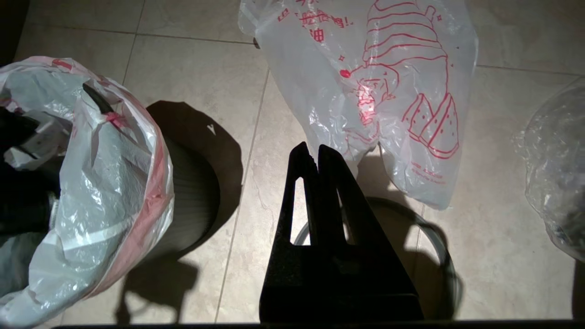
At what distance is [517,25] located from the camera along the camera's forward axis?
0.474 meters

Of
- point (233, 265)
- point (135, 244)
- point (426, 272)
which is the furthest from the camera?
point (233, 265)

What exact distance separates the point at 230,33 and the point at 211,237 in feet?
1.285

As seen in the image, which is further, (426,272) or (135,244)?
(426,272)

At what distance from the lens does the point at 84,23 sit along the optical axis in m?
0.649

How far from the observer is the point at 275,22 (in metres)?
0.456

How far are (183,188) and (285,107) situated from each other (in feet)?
0.767

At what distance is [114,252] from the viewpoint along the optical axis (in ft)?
0.898

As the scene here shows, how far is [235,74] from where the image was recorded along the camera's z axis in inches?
22.02

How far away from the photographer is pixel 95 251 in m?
0.264

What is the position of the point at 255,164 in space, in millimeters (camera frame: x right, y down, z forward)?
(-67, -2, 528)

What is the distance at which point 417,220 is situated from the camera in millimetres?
465

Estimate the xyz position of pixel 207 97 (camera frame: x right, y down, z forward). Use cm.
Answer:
(-16.4, -13.1, 56.4)

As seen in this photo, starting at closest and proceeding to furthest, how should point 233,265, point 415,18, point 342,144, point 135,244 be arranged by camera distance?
point 135,244 → point 342,144 → point 415,18 → point 233,265

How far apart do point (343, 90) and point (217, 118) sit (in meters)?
0.275

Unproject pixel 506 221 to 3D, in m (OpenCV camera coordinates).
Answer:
(0.324, 0.085, 0.441)

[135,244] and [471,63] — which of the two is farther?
[471,63]

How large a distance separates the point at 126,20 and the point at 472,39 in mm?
664

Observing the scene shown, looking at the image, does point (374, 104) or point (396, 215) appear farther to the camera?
point (396, 215)

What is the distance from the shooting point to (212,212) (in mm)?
500

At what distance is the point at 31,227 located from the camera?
0.331 meters

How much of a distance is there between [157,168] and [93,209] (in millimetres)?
67

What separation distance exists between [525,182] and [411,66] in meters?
0.260
